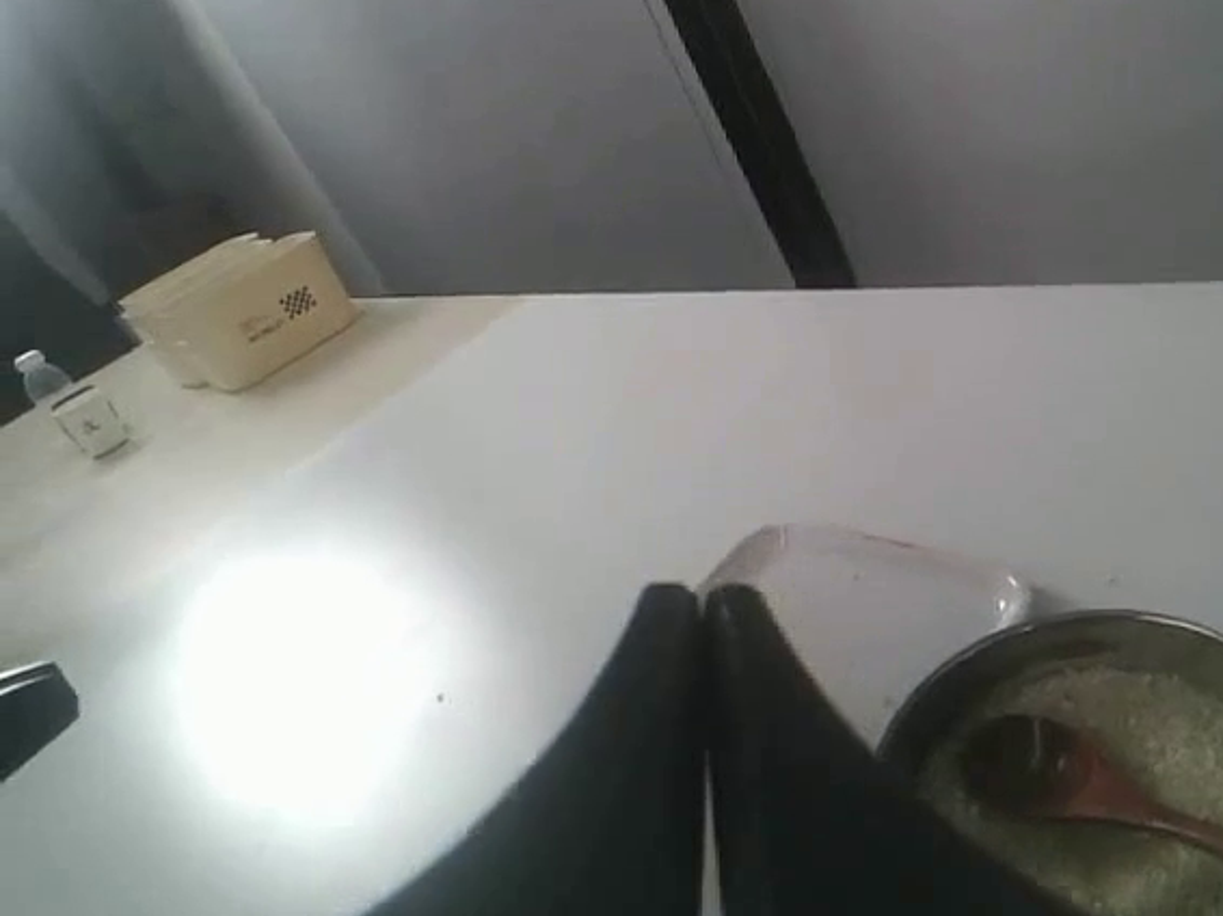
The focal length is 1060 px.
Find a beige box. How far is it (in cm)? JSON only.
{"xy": [238, 310], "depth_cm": 164.9}
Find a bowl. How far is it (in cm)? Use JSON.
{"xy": [1081, 636], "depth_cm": 38.7}
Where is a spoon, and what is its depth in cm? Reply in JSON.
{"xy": [1165, 819], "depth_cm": 31.6}
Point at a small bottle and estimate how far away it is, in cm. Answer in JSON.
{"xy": [83, 415], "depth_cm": 166.0}
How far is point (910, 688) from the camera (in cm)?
48.0
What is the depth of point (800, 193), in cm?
144.2
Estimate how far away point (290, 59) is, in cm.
217.1
